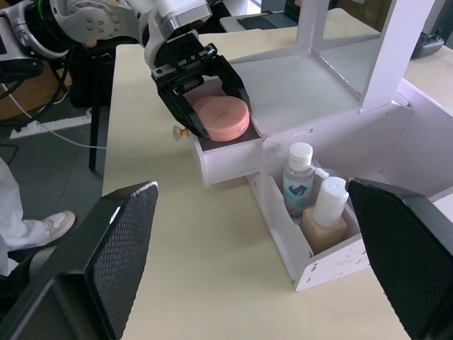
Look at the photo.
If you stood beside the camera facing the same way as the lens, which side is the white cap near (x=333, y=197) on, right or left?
Right.
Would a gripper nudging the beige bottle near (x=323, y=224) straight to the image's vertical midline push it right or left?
Left.
